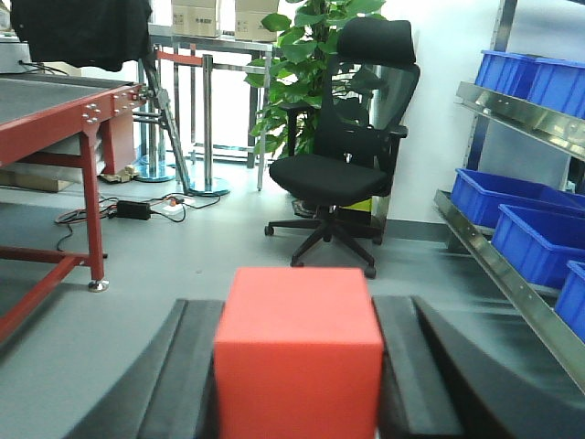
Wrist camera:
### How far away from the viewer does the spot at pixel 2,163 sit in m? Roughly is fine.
1.2

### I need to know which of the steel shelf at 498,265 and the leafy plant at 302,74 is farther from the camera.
leafy plant

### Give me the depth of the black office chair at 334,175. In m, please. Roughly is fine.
2.1

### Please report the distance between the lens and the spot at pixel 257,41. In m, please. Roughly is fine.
2.8

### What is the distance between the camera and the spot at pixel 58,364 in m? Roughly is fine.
1.5

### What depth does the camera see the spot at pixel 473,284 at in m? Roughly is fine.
2.2

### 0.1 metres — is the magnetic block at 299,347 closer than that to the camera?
Yep.

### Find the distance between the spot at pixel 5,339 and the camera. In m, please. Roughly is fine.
1.4

